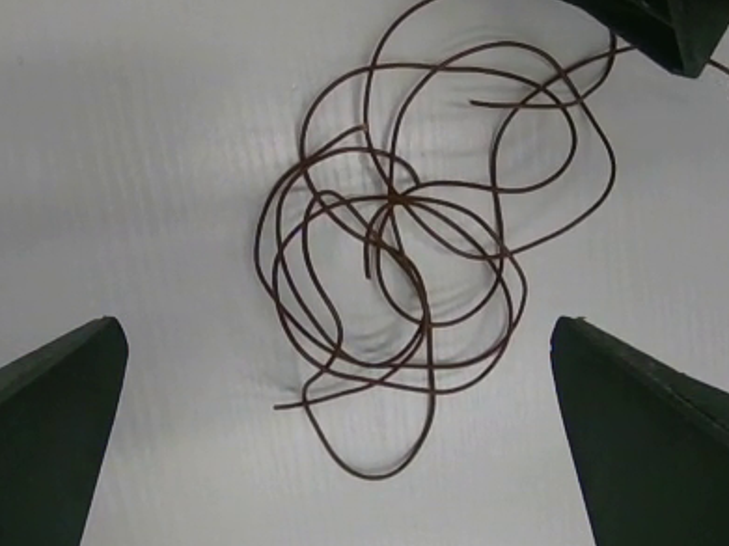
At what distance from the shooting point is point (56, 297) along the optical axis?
0.853 ft

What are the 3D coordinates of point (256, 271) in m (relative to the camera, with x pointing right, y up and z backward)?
(-0.041, 0.001, -0.275)

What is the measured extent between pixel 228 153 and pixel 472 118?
96 mm

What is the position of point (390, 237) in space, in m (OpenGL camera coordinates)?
(0.010, 0.014, -0.285)

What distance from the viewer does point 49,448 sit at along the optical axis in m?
0.112

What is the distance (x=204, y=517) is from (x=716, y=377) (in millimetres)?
229

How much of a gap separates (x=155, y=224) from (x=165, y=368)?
0.177 feet

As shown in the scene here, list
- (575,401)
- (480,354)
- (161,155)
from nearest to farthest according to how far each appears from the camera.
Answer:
1. (575,401)
2. (161,155)
3. (480,354)

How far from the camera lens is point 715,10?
209 millimetres

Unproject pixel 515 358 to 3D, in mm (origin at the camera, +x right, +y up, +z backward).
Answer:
(62, -35, -305)

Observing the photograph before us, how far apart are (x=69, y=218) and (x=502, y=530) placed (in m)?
0.217

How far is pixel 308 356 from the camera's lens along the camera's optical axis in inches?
11.18

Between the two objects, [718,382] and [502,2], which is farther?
[718,382]

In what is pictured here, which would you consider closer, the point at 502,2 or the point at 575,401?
the point at 575,401

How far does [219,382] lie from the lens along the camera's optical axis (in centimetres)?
27.8

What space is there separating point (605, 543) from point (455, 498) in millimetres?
192

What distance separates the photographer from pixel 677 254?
0.315m

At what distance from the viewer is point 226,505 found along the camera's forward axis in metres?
0.286

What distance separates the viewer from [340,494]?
0.973ft

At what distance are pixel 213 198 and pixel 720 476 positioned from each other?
0.697ft

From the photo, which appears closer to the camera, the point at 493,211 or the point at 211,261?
the point at 211,261

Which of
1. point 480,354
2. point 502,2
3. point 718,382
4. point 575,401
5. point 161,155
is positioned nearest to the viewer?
point 575,401

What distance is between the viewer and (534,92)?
28.8 centimetres
